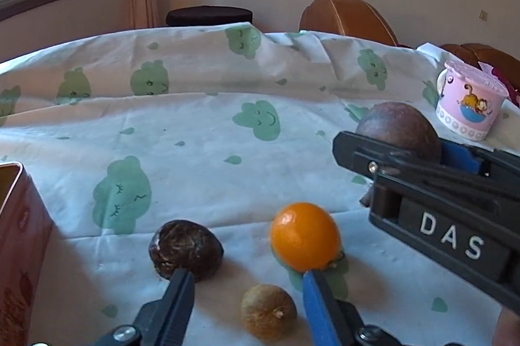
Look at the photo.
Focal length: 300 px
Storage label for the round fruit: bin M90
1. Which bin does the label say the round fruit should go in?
The round fruit should go in bin M90.
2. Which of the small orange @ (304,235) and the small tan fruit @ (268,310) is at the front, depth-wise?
The small tan fruit sits closer.
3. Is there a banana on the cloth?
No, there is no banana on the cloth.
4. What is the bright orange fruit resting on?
It is resting on a white cloth with green cloud patterns.
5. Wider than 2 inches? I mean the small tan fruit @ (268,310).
no
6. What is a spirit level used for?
A spirit level is used to check whether a surface is perfectly horizontal or vertical.
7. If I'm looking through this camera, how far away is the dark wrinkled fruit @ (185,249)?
Close to 5.5 inches.
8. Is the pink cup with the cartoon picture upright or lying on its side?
The pink cup is upright.
